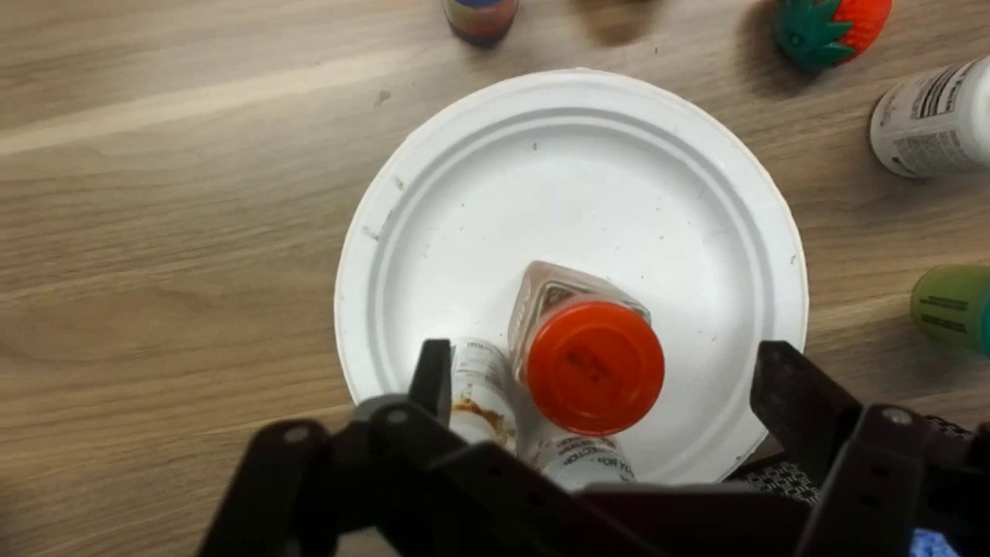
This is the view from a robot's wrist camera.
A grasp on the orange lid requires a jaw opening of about 4.3 centimeters.
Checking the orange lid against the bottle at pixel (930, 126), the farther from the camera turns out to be the bottle.
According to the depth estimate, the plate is 27.2 centimeters from the camera.
